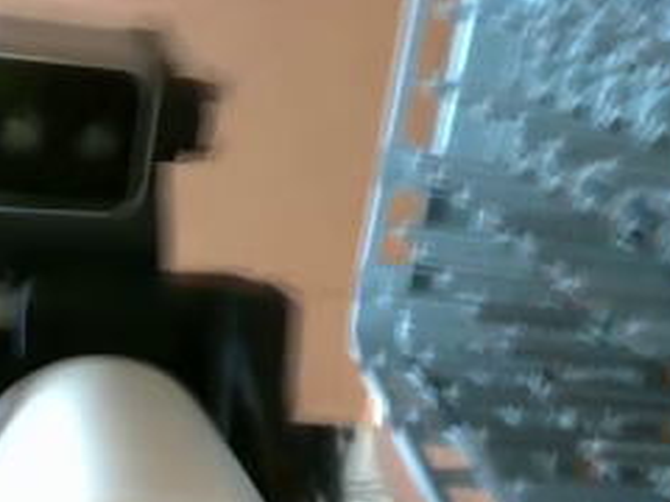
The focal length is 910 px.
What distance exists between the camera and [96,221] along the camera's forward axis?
233 mm

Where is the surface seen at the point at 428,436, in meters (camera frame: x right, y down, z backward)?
(0.061, 0.121, -0.584)

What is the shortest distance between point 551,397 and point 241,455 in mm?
335

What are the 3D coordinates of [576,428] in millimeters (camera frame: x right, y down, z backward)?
(136, 99, -497)

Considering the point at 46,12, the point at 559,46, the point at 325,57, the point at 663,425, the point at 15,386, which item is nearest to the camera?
the point at 15,386

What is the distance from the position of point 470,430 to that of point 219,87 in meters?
0.416

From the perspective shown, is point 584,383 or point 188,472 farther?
point 584,383

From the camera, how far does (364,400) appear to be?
3.128 feet

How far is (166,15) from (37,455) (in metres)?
0.702

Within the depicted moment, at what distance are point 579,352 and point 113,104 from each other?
36.1 centimetres

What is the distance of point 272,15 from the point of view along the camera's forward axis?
2.731ft

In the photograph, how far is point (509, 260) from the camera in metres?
0.605

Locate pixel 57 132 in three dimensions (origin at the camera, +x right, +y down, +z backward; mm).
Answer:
(-65, -28, -220)

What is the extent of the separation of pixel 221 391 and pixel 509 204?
416 millimetres

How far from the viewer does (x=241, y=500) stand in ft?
0.468

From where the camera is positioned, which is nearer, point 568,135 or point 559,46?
point 568,135

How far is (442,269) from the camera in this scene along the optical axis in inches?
26.91

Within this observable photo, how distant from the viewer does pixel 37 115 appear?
0.216 meters

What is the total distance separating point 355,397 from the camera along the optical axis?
0.948 m

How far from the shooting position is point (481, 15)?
663mm

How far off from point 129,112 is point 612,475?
340mm

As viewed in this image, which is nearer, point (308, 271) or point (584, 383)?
point (584, 383)

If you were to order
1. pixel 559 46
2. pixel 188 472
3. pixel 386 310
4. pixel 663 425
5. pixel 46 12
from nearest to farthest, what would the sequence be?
pixel 188 472 → pixel 663 425 → pixel 559 46 → pixel 386 310 → pixel 46 12
